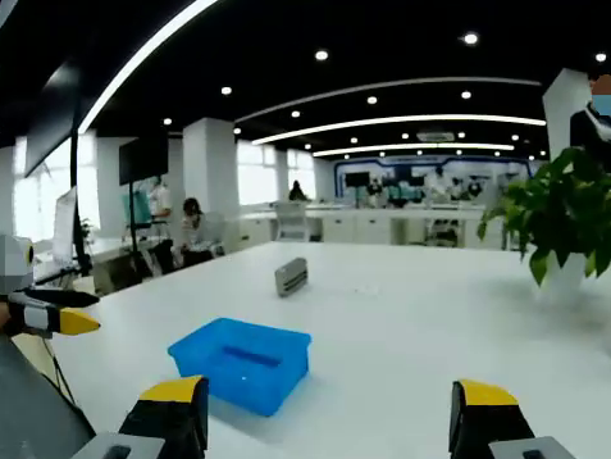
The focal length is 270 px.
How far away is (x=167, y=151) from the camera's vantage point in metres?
1.779

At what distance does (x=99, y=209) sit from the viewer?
3.444 m

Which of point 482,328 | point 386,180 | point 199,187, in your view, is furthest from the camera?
point 386,180

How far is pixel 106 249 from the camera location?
1.807m

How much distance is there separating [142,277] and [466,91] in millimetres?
4885

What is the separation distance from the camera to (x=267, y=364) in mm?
347

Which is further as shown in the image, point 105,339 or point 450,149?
point 450,149

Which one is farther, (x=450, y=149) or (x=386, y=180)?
(x=386, y=180)

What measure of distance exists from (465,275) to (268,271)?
60.6 cm

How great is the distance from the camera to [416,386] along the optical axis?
27.2cm

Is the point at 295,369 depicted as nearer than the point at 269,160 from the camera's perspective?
Yes

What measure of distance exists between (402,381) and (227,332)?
272 millimetres

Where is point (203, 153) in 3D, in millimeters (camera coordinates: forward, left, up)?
(4090, 1683, 1261)

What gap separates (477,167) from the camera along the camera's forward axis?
4.297 meters

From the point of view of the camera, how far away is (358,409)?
24.9 centimetres

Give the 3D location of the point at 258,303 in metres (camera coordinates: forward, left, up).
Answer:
(0.595, 0.110, -0.166)

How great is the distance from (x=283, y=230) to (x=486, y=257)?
2719 mm

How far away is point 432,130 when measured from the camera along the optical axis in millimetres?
4646

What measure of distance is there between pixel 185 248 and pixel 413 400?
2.547 m

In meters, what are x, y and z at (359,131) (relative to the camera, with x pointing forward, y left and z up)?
(5.505, -1.125, 2.138)

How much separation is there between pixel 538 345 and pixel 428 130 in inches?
209.22

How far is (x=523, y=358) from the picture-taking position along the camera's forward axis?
265 mm

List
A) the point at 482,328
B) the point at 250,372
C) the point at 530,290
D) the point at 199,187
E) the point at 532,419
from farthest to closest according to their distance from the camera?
the point at 199,187
the point at 530,290
the point at 482,328
the point at 250,372
the point at 532,419
